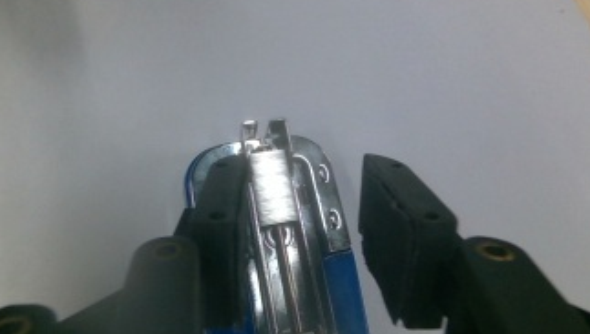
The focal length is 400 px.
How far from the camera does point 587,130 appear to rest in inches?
7.60

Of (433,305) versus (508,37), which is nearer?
(433,305)

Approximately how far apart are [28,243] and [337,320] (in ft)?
0.377

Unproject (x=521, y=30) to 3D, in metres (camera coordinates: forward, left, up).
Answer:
(0.210, -0.116, 0.071)

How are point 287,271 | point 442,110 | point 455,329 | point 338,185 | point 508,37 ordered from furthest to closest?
point 508,37
point 442,110
point 338,185
point 287,271
point 455,329

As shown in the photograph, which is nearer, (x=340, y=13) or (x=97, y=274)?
(x=97, y=274)

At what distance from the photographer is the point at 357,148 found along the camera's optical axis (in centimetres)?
17.3

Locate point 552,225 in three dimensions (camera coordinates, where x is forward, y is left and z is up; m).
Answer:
(0.173, -0.108, -0.025)

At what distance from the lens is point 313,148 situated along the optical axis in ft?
0.494

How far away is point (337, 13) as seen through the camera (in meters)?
0.197

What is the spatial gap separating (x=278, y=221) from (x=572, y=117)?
0.520 ft

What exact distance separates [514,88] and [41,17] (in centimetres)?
22.4

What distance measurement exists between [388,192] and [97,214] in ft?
0.375

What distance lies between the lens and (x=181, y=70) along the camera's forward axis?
0.174m

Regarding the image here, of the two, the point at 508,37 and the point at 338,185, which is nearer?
the point at 338,185

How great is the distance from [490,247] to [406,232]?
0.56 inches

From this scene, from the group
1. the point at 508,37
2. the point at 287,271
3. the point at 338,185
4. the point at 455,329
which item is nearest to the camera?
the point at 455,329

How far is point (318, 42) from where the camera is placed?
0.622ft

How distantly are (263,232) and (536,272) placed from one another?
0.245 ft

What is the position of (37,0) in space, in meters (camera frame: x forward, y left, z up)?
(0.175, 0.120, 0.077)

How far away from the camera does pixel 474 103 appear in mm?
190

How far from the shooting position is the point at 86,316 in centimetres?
6.4

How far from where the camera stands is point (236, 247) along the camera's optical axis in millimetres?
78
